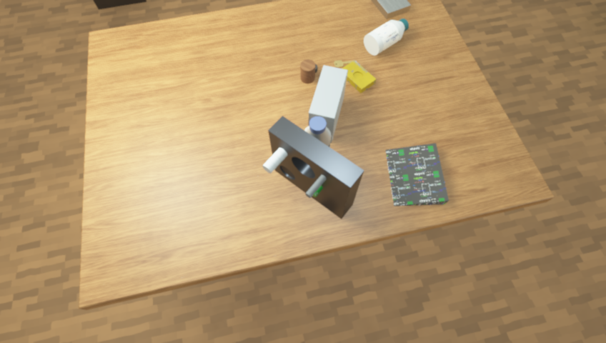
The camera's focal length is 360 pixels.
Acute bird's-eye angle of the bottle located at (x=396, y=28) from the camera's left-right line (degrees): 38°
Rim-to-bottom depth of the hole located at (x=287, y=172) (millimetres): 4 millimeters
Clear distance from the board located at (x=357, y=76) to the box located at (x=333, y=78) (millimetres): 40 millimeters
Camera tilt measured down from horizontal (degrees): 64°
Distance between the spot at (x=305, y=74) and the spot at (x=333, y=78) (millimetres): 108 millimeters
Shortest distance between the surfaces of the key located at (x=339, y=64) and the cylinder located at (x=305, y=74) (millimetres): 57 millimeters
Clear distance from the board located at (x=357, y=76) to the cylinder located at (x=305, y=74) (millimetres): 60 millimeters
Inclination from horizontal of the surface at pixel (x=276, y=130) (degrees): 1°
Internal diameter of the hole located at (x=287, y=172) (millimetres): 39 millimeters
